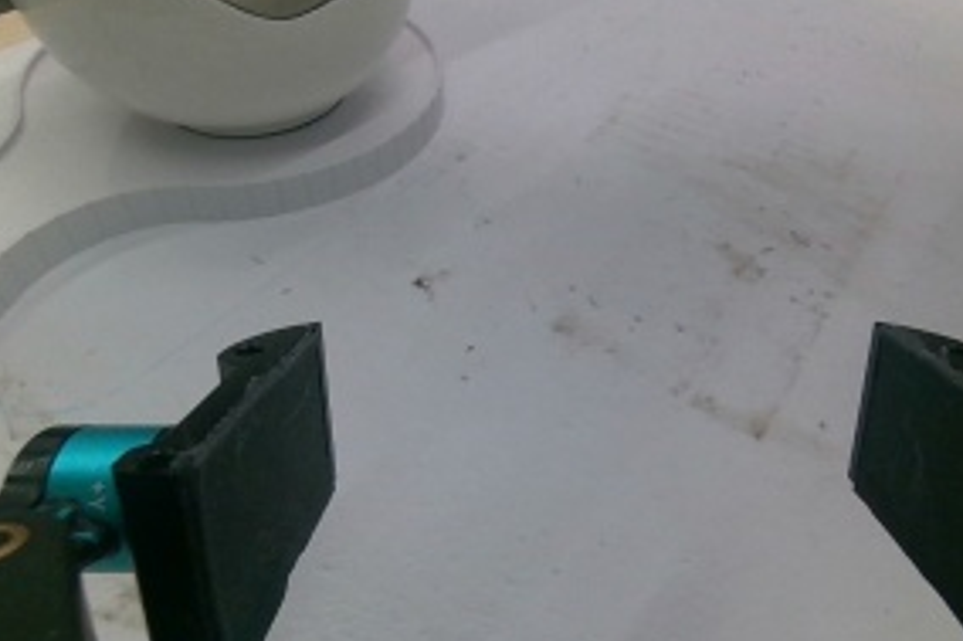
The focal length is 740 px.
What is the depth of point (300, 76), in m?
0.25
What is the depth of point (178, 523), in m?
0.07
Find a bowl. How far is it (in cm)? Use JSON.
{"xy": [198, 35], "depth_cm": 22.2}
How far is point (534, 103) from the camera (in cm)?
33.5
